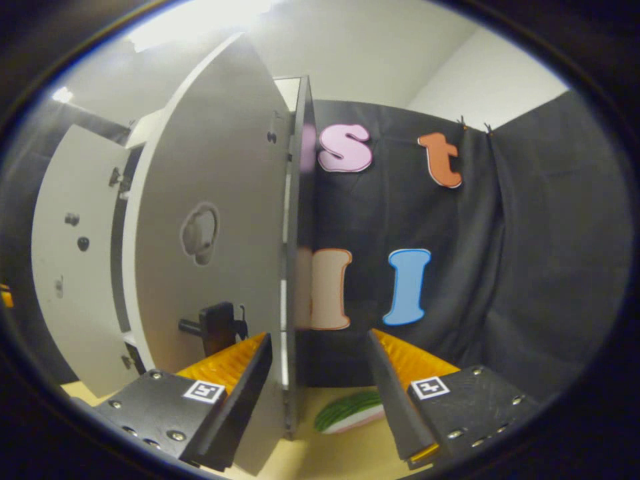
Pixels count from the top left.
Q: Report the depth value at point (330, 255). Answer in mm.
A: Its depth is about 657 mm.
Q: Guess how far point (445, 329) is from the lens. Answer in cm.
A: Its depth is about 64.2 cm.
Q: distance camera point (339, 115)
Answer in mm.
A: About 712 mm from the camera.
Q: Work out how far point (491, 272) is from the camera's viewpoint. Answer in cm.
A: Its depth is about 63.8 cm.
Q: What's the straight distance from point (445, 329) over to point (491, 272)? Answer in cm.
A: My estimate is 31.5 cm.
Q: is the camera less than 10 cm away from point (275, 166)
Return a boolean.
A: False
